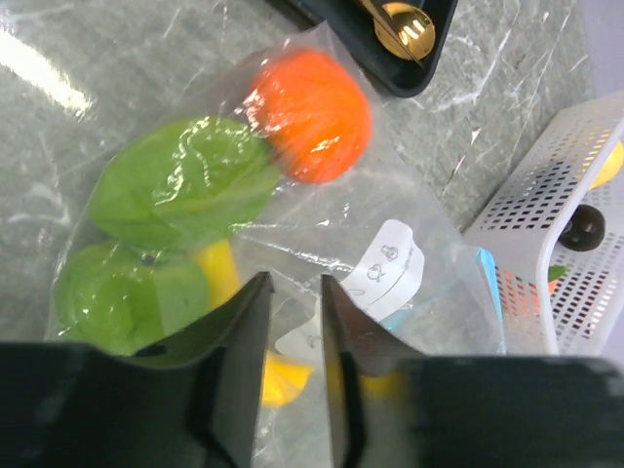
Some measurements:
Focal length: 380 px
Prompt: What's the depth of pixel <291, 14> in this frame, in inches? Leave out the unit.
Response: 9.8

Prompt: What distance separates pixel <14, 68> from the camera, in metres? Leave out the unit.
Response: 0.170

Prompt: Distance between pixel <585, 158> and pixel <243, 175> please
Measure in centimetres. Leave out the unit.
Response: 34.6

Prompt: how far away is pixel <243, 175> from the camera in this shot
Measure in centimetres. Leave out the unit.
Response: 19.7

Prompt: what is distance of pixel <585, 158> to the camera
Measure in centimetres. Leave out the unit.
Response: 36.4

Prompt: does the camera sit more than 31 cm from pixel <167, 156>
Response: No.

